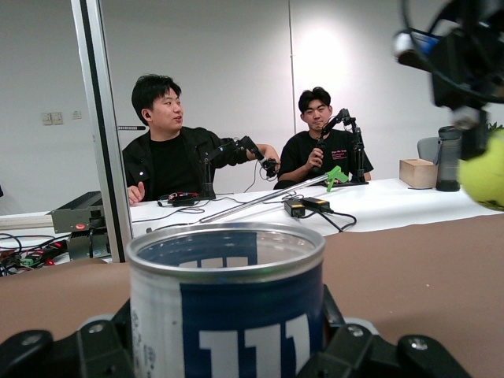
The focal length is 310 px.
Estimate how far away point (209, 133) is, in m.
1.628
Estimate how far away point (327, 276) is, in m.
0.522
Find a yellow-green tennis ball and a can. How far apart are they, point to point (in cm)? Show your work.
Yellow-green tennis ball: pixel (482, 172), depth ≈ 32.1 cm
Can: pixel (226, 294), depth ≈ 9.4 cm
Gap in the image plane ≈ 25.6 cm
Depth gap = 32.1 - 9.4 = 22.7 cm
Distance = sqrt(gap in the image plane^2 + depth gap^2) = sqrt(25.6^2 + 22.7^2) = 34.2 cm
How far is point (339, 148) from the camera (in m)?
1.652
